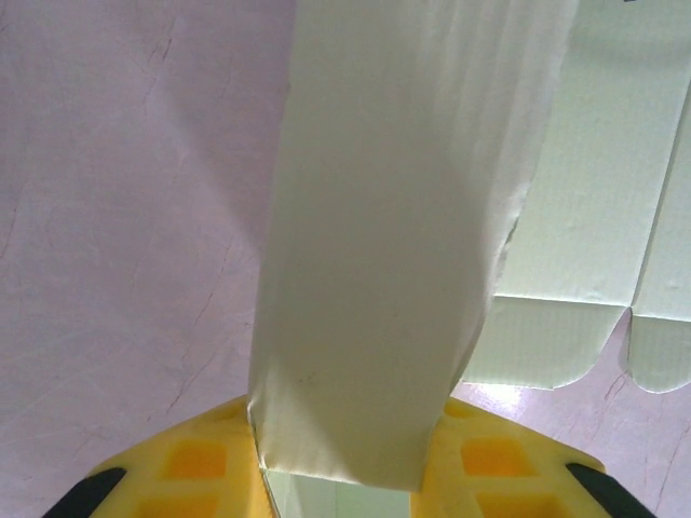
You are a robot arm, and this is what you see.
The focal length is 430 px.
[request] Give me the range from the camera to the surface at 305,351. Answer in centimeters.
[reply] Close to 6.9 centimeters.
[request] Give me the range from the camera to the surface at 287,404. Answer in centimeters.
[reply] Close to 7.1 centimeters.
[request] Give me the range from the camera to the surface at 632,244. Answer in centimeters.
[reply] Close to 17.6 centimeters.
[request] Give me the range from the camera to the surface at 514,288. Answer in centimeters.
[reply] Close to 18.1 centimeters.
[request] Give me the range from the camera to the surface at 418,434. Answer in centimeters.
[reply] Close to 7.1 centimeters.
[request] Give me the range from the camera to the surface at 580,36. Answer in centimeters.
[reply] Close to 16.4 centimeters.
